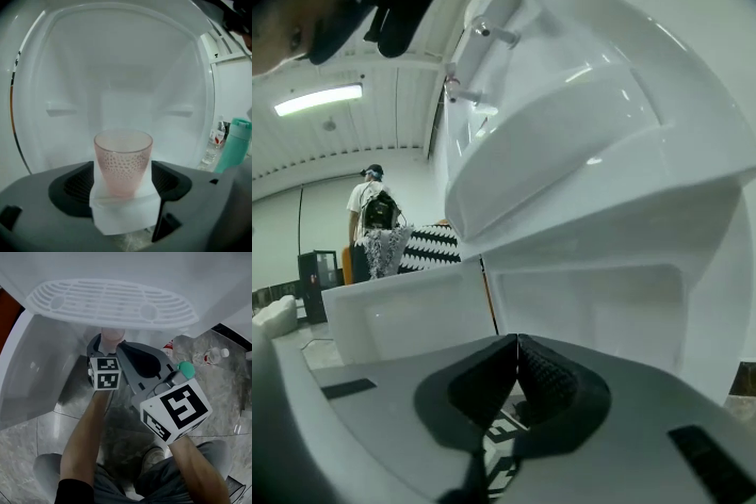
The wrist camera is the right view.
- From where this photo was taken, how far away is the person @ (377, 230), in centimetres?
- Estimated at 48.8 centimeters.
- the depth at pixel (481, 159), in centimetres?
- 7.9 centimeters from the camera.
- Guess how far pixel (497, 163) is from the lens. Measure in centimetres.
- 7.7 centimeters, roughly.
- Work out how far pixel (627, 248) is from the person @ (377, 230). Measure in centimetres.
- approx 65.8 centimeters
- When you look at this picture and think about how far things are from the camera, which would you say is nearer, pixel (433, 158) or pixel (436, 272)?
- Pixel (436, 272) is closest.
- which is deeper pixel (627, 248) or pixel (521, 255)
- My answer is pixel (521, 255).
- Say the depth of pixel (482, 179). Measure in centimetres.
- Its depth is about 9.0 centimeters.
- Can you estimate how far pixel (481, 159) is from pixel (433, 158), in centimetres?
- ~338.1 centimeters
